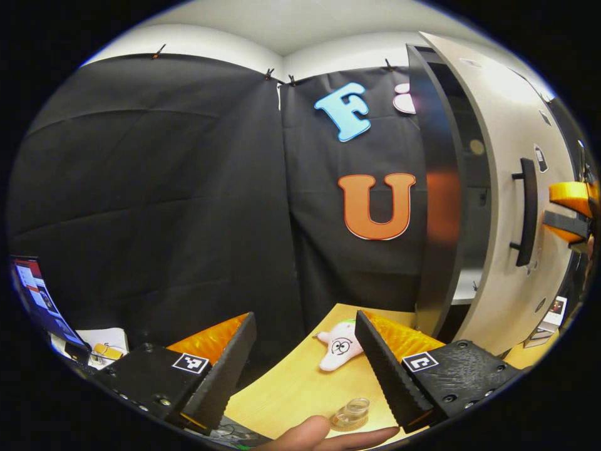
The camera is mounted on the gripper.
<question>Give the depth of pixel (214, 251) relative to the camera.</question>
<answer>0.721m</answer>
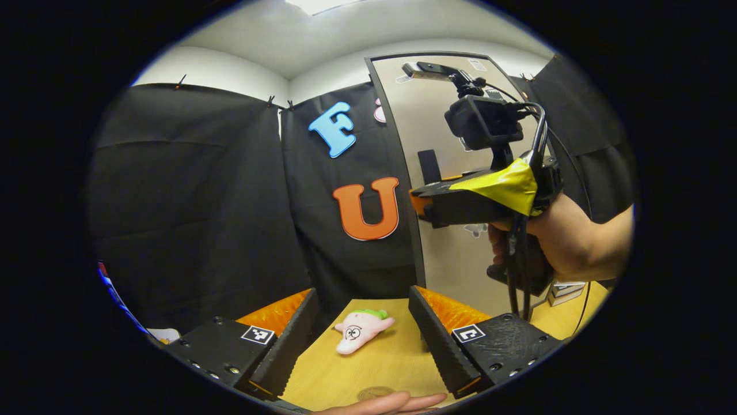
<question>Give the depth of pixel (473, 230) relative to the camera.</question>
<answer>0.293m</answer>
